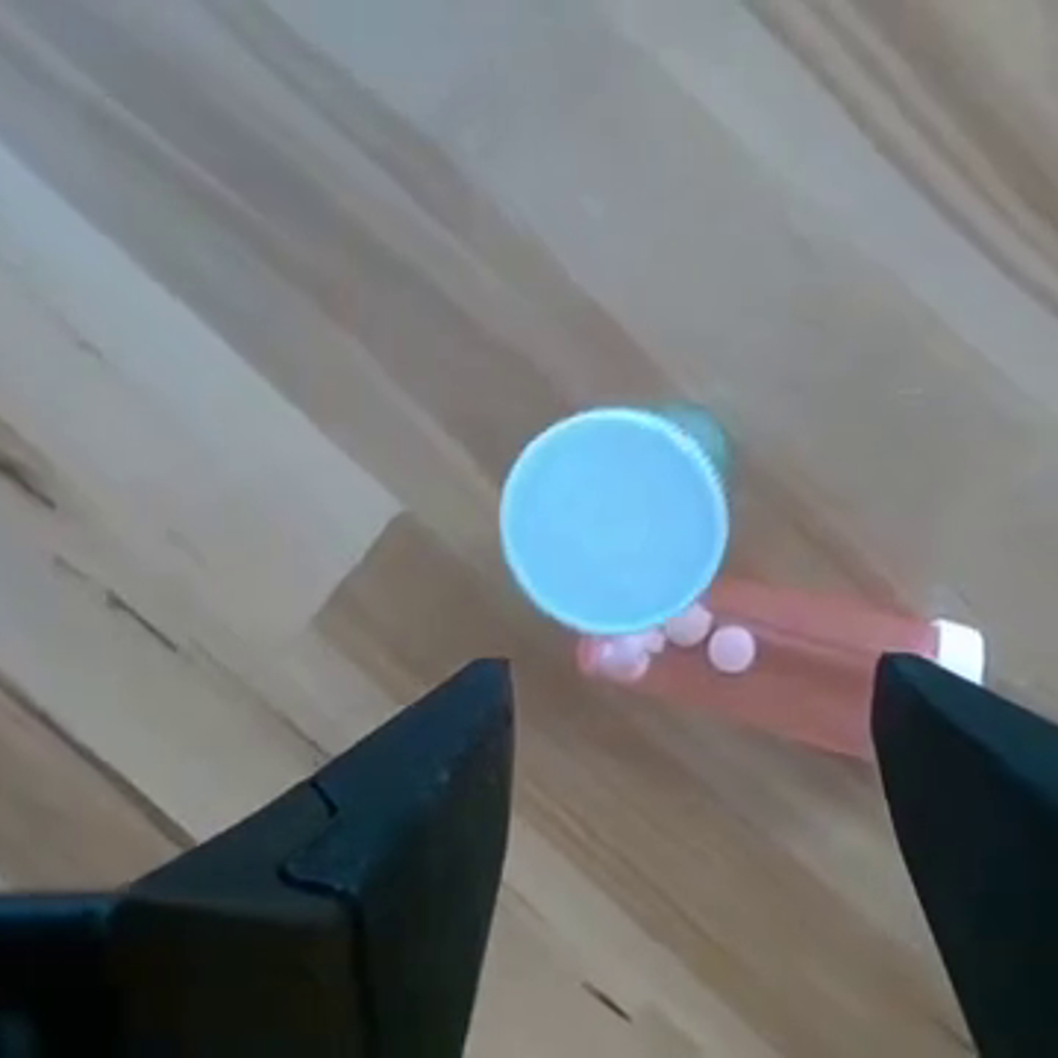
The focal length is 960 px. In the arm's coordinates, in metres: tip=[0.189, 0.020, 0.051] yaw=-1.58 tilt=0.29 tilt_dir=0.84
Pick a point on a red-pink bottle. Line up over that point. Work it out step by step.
Red-pink bottle: pixel (792, 630)
Going straight down, the gripper lands at: (756, 572)
Gap right in the picture ~ 0.006 m
Gap up in the picture ~ -0.011 m
Picture right, in the arm's axes = (cos(yaw), sin(yaw)) = (cos(-1.58), sin(-1.58)) = (-0.009, -1.000)
Picture up, in the arm's axes = (-sin(yaw), cos(yaw)) = (1.000, -0.009)
Move = gap right * picture right + gap up * picture up = 0.006 * (-0.009, -1.000) + (-0.011) * (1.000, -0.009) = (-0.011, -0.006) m
Goal = tip + move = (0.189, 0.020) + (-0.011, -0.006) = (0.178, 0.014) m
Length of the move = sqrt((-0.011)**2 + (-0.006)**2) = 0.013 m
Lined up to begin with (within 0.02 m)? 0.013 < 0.02, so yes
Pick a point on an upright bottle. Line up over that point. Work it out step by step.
Upright bottle: pixel (612, 521)
Going straight down, the gripper lands at: (756, 572)
Gap right in the picture ~ -0.012 m
Gap up in the picture ~ 0.019 m
Picture right, in the arm's axes = (cos(yaw), sin(yaw)) = (cos(-1.58), sin(-1.58)) = (-0.009, -1.000)
Picture up, in the arm's axes = (-sin(yaw), cos(yaw)) = (1.000, -0.009)
Move = gap right * picture right + gap up * picture up = -0.012 * (-0.009, -1.000) + 0.019 * (1.000, -0.009) = (0.019, 0.012) m
Goal = tip + move = (0.189, 0.020) + (0.019, 0.012) = (0.208, 0.032) m
Length of the move = sqrt(0.019**2 + 0.012**2) = 0.022 m
Lined up to begin with (within 0.02 m)? 0.022 >= 0.02, so no
